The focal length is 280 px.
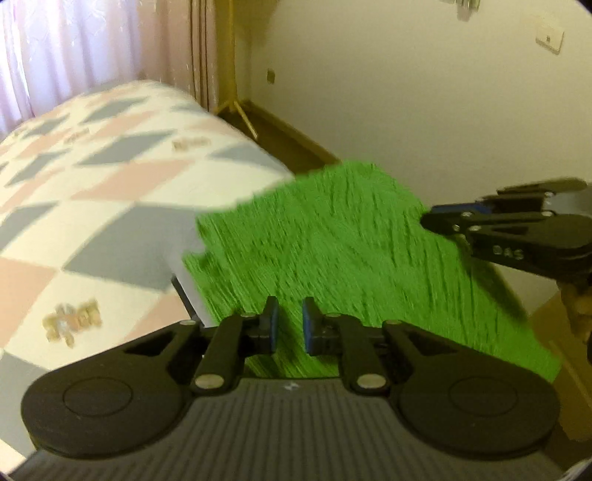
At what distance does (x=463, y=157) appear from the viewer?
0.88 m

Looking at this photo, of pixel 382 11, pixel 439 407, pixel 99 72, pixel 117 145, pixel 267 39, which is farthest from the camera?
pixel 267 39

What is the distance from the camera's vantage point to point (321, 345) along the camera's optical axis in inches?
3.92

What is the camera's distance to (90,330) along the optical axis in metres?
0.22

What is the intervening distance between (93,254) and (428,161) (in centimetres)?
114.7

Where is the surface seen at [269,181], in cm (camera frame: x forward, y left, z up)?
(39.7, 3.2, 8.2)

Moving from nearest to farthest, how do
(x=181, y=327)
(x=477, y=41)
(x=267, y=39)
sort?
(x=181, y=327) < (x=477, y=41) < (x=267, y=39)

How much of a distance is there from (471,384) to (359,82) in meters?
1.31

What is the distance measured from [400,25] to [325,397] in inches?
47.72

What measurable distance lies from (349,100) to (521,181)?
0.85m

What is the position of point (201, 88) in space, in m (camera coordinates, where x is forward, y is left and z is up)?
(1.468, 0.556, 0.921)

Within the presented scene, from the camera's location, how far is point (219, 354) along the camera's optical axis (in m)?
0.07

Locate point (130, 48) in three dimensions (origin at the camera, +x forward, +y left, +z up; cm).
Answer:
(105.2, 87.2, 102.5)

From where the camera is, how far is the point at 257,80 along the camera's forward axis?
1664 millimetres

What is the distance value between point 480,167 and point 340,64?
2.564 ft

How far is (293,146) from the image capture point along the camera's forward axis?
1.60 m

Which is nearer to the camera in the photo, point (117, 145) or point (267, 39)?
point (117, 145)

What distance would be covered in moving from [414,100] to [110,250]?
1.11 m

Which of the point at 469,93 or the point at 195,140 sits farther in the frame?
the point at 469,93

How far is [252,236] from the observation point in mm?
203

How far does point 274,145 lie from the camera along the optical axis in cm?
158.4

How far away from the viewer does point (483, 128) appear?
0.76m
